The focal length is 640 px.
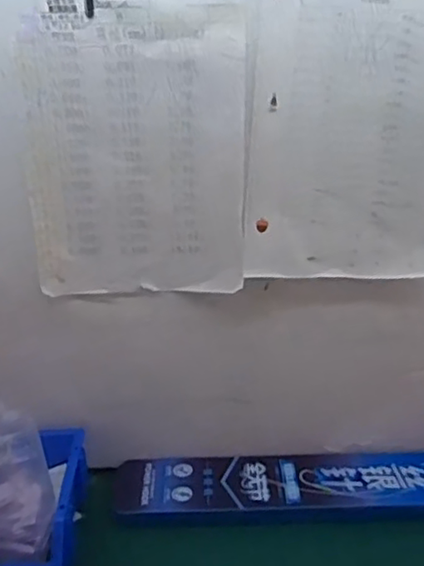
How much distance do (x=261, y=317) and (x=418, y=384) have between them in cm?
21.2

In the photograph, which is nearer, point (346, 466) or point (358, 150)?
point (358, 150)

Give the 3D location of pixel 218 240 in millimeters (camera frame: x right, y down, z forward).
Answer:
(6, -42, 645)

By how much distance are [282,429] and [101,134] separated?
401 millimetres

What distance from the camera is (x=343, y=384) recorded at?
0.742 m

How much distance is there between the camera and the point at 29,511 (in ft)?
2.173

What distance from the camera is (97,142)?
1.992ft

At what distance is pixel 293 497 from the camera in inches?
27.85

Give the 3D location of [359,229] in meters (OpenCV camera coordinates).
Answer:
(0.152, -0.055, 0.659)

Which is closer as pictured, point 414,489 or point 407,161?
point 407,161

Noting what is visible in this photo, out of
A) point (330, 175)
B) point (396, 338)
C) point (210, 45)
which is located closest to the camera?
point (210, 45)

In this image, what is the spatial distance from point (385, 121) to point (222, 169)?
16.4 cm

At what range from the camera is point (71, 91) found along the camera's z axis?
589 mm

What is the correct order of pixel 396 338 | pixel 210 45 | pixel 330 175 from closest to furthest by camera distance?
pixel 210 45 < pixel 330 175 < pixel 396 338

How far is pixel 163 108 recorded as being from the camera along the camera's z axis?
59.6cm

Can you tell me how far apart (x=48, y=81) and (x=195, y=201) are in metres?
0.173

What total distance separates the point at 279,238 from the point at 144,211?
13.9 centimetres

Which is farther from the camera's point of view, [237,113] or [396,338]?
[396,338]

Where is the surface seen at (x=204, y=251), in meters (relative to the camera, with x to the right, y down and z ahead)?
(-0.007, -0.032, 0.650)

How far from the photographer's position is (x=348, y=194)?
0.645m

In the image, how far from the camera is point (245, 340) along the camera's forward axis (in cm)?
70.0

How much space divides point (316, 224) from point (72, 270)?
252 mm

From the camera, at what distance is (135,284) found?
2.185 ft
